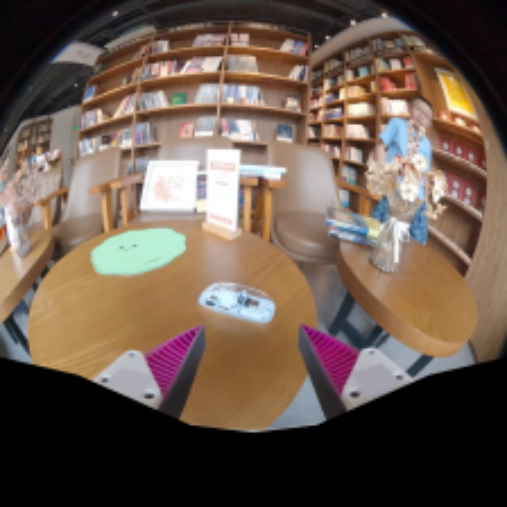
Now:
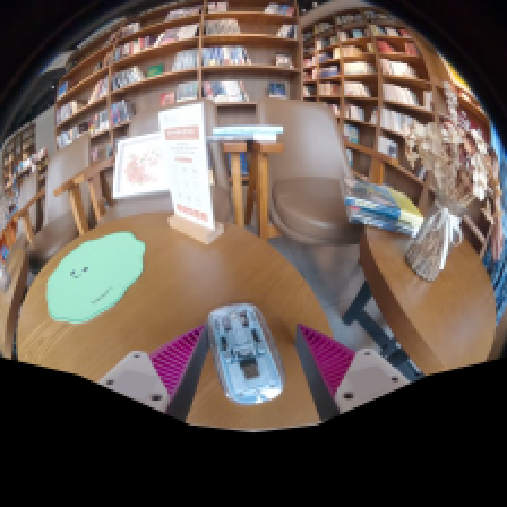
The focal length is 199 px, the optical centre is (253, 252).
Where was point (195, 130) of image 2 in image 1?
[233, 165]
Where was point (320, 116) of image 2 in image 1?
[318, 160]
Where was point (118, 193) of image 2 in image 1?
[145, 205]
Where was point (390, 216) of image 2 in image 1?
[360, 233]
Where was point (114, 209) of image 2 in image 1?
[140, 218]
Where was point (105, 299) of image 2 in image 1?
[156, 262]
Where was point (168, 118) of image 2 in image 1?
[215, 154]
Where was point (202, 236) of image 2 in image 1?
[227, 234]
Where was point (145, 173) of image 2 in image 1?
[170, 193]
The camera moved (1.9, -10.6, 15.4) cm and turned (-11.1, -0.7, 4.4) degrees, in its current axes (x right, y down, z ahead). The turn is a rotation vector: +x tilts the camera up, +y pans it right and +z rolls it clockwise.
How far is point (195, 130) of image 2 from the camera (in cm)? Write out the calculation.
Match in image 1: (233, 165)
Lens distortion: too large to triangulate
Estimated depth ≈ 22.0 cm
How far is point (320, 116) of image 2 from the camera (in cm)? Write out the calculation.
Match in image 1: (318, 160)
Lens distortion: too large to triangulate
Estimated depth ≈ 80.2 cm
